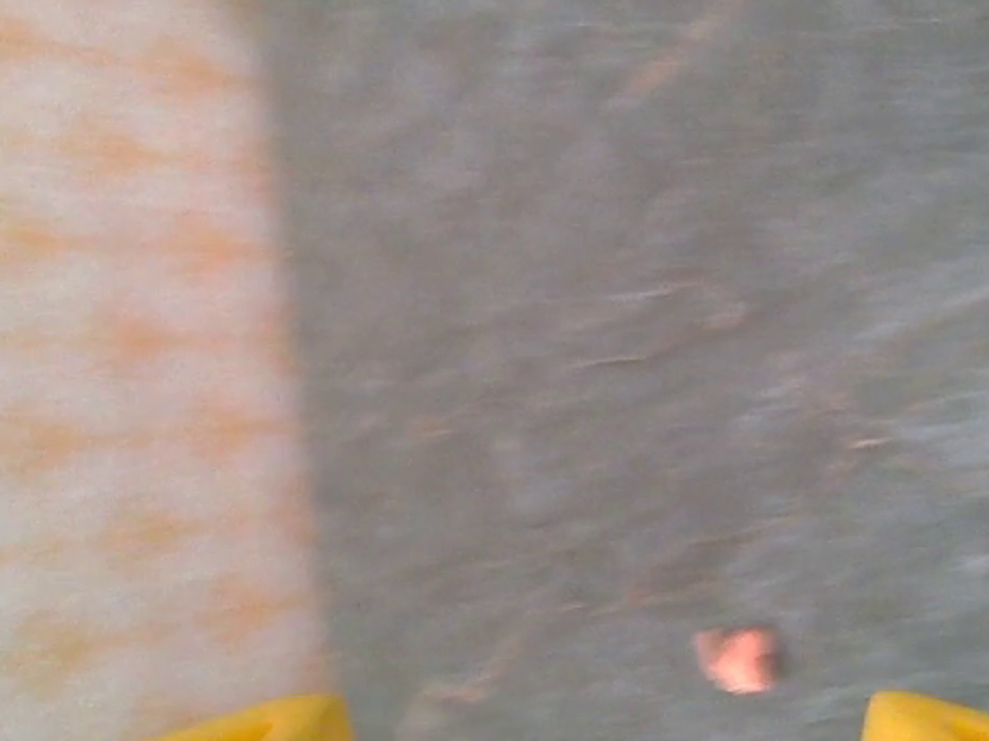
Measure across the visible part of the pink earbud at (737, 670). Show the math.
Actual size ≈ 2.2 cm
Edges: (735, 630), (739, 695)
Apparent size = √((739 − 735)² + (695 − 630)²) = 65 px
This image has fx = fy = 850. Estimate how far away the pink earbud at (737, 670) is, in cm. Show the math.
Distance = focal length × actual size / apparent size = 850 × 2.2 / 65 = 28.8 cm
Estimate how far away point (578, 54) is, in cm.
35.5
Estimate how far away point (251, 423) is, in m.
0.67
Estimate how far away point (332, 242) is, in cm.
54.2
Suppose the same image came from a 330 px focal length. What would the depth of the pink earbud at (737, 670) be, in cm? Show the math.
Distance = focal length × actual size / apparent size = 330 × 2.2 / 65 = 11.2 cm
